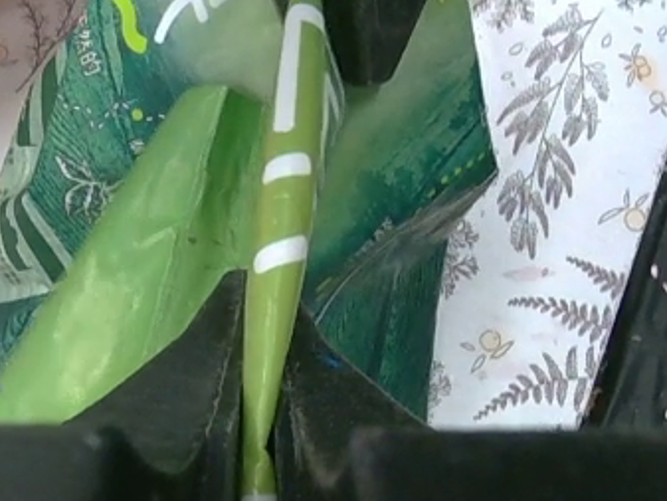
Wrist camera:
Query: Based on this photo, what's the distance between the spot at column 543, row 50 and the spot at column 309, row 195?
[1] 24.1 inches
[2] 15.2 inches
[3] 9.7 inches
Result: [3]
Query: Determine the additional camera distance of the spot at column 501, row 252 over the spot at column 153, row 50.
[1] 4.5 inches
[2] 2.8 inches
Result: [1]
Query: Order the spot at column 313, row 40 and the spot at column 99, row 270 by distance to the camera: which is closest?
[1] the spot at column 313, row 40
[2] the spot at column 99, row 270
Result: [1]
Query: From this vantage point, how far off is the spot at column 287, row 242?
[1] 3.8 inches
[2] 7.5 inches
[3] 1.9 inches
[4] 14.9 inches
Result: [1]
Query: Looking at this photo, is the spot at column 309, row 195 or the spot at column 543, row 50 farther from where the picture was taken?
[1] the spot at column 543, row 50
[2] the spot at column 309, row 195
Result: [1]
